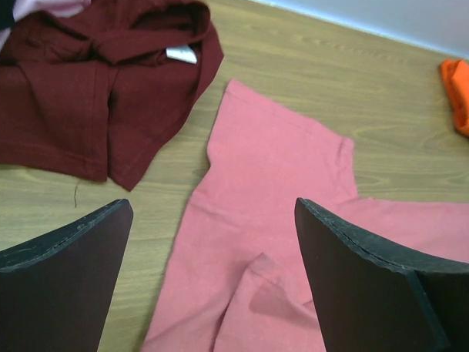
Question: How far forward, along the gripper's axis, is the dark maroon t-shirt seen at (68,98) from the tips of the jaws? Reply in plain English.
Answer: The forward distance from the fingertips along the gripper's pointing direction to the dark maroon t-shirt seen at (68,98) is 11.1 cm.

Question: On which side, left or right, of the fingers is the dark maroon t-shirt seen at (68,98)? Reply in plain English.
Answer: From the hand's current position, the dark maroon t-shirt seen at (68,98) is to the left.

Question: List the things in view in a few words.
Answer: Pink cloth, dark maroon cloth, orange item, wooden surface, black gripper fingers

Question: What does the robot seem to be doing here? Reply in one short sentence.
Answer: It seems to be handling or folding clothes on a wooden surface.

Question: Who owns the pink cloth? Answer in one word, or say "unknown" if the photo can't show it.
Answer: Unknown

